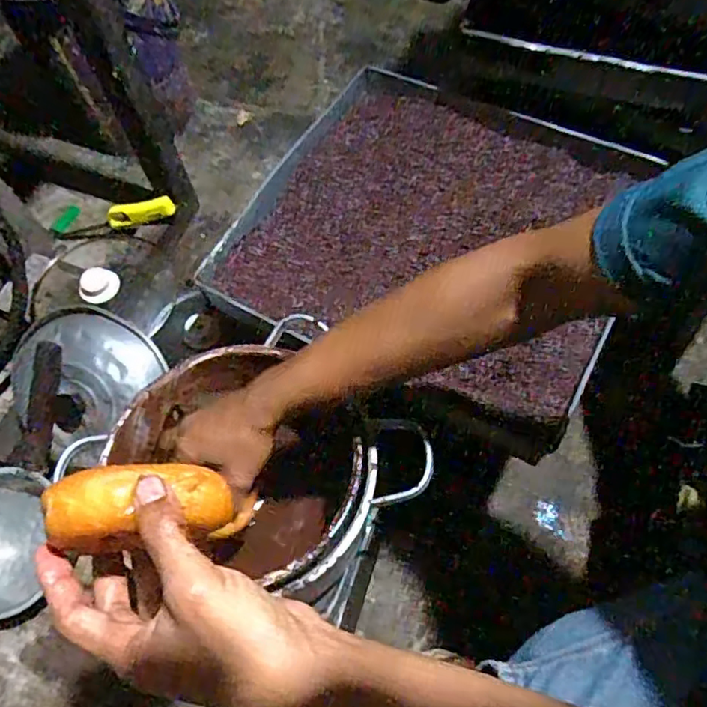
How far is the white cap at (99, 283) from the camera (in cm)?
89.7
